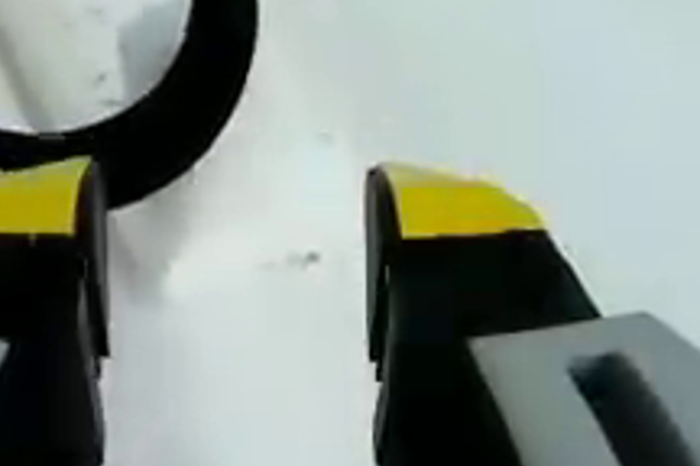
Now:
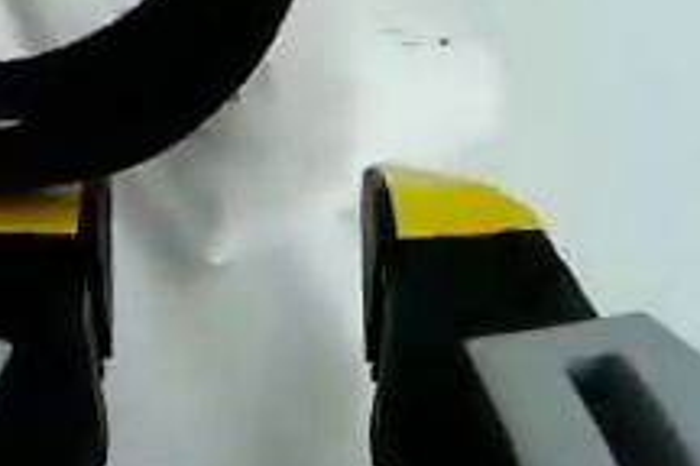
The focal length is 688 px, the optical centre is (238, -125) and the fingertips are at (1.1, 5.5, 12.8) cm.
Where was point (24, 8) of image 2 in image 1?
[21, 86]
